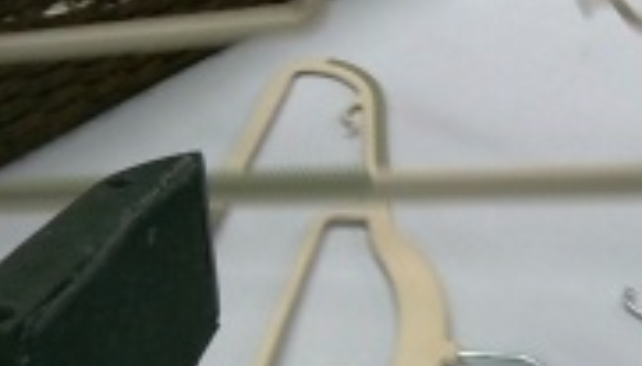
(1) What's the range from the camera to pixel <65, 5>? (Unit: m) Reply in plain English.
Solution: The camera is separated from pixel <65, 5> by 0.430 metres.
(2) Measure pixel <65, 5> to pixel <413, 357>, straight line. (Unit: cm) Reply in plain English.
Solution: As the crow flies, pixel <65, 5> to pixel <413, 357> is 27.0 centimetres.
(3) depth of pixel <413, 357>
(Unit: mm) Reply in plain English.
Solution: In this image, the depth of pixel <413, 357> is roughly 284 millimetres.
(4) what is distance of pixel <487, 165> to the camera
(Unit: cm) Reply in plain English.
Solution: In camera coordinates, pixel <487, 165> has a depth of 36.6 centimetres.
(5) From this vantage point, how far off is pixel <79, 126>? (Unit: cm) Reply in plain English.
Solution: Looking through the camera, pixel <79, 126> is about 46.9 centimetres away.
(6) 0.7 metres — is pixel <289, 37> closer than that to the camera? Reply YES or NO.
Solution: YES
